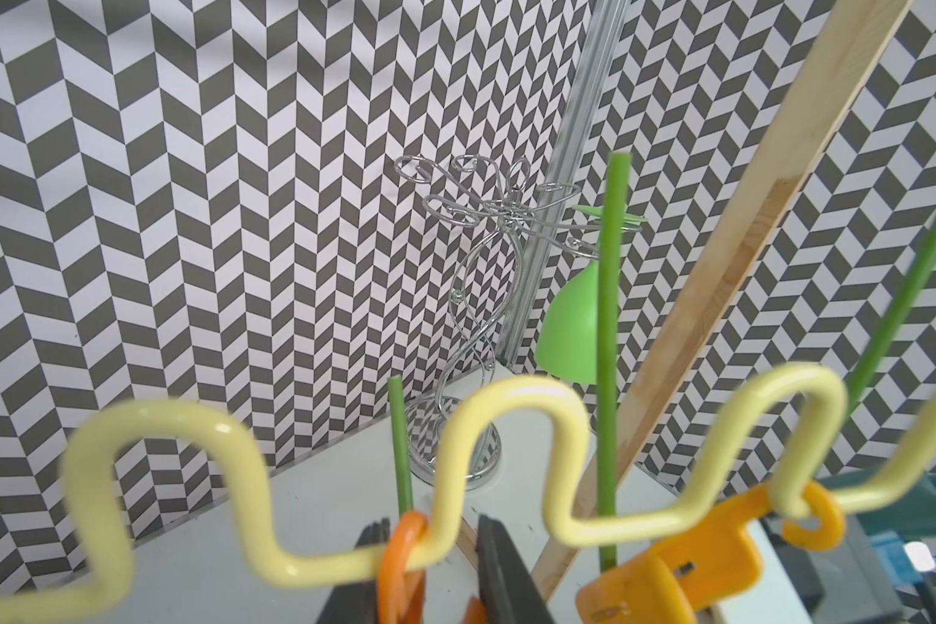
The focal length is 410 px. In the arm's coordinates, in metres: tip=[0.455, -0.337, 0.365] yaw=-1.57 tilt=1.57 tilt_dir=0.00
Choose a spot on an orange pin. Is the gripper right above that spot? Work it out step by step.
Orange pin: pixel (398, 546)
Spot straight below the gripper: (412, 531)
Error right in the image ≈ -0.005 m
Error up in the image ≈ -0.013 m
Image right, in the arm's axes = (cos(yaw), sin(yaw)) = (cos(-1.57), sin(-1.57)) = (0.001, -1.000)
Image up, in the arm's axes = (-sin(yaw), cos(yaw)) = (1.000, 0.001)
Move = error right · image right + error up · image up = -0.005 · (0.001, -1.000) + (-0.013) · (1.000, 0.001) = (-0.013, 0.005) m
Goal = tip + move = (0.455, -0.337) + (-0.013, 0.005) = (0.442, -0.332) m
Length of the move = √((-0.013)² + 0.005²) = 0.014 m
Lined up (within 0.02 m)? 0.014 < 0.02, so yes
